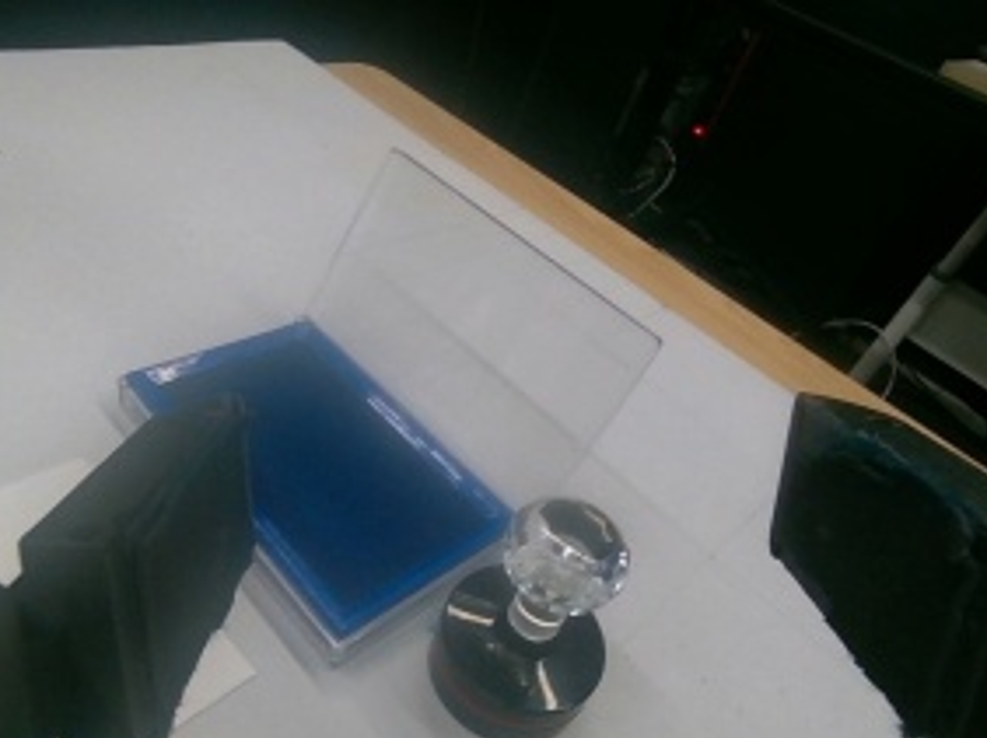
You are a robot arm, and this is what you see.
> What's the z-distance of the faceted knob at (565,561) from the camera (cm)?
19.5 cm
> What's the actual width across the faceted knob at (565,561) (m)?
0.031 m
